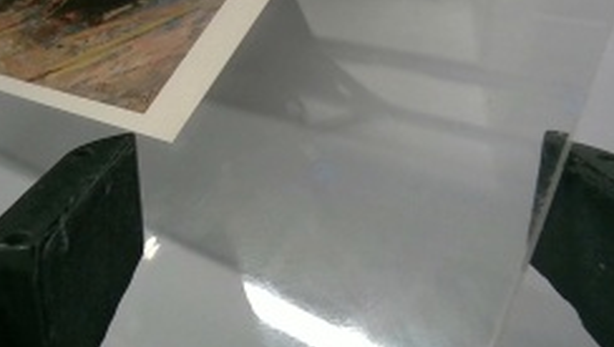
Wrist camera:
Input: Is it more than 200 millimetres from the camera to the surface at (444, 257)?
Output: no
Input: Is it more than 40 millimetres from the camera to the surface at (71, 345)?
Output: yes
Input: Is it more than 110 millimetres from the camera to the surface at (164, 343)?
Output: yes
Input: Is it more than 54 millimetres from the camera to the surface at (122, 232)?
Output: yes
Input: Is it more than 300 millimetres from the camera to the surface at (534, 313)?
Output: no
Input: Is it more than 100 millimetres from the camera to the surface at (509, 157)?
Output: yes
